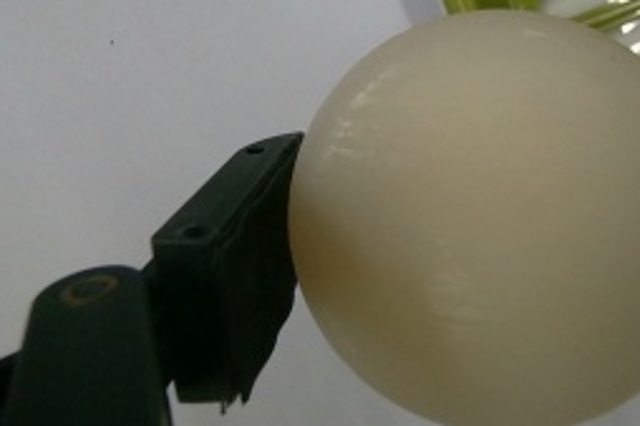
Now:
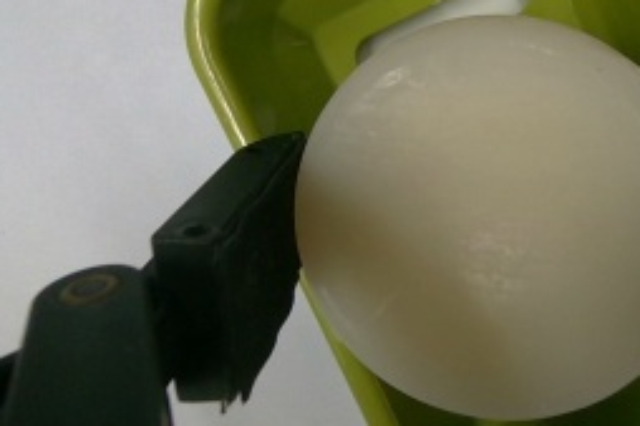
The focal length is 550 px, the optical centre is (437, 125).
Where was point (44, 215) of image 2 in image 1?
[211, 30]
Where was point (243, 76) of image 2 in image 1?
out of view
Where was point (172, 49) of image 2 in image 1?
out of view
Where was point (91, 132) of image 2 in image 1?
out of view
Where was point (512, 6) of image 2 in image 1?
out of view
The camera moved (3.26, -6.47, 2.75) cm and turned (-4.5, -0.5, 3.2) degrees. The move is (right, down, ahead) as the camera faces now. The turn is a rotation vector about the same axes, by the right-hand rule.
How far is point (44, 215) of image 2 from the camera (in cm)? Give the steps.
Match in image 1: (211, 30)
Lens distortion: small
Without the rotation = (211, 30) rotated by (4.5, 0.5, -3.2) degrees = (207, -2)
Parallax in y = -2 − 215 = -217 px
Pixels from centre = -2 − 125 = -127 px
Depth = (focal length × move down − pixels from centre × move ahead) / parallax = (550 × (-6.47) − (-127) × 2.75) / (-217) = (-3558.5 − (-349.25)) / (-217) = -3209.25 / (-217) = 14.8 cm
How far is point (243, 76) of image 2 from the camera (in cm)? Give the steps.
Match in image 1: out of view, so can't triangulate
Depth by eye ≈ 10.8 cm
